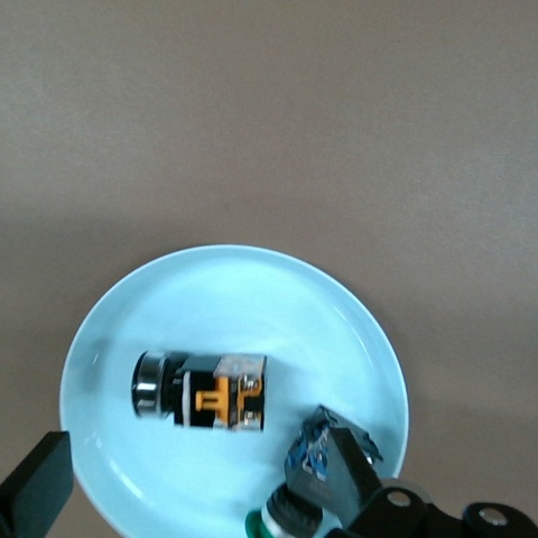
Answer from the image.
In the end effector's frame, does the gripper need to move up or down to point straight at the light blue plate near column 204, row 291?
up
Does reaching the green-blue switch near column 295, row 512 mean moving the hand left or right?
right
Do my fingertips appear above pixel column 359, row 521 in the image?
yes
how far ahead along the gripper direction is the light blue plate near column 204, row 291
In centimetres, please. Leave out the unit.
7.7
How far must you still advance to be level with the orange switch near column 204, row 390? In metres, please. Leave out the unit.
0.046
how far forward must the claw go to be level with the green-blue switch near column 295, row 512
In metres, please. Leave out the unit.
0.050
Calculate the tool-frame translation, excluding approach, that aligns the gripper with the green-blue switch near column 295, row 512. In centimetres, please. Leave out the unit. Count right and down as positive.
4.4, 6.4
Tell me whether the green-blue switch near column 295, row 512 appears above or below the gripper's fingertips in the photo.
below
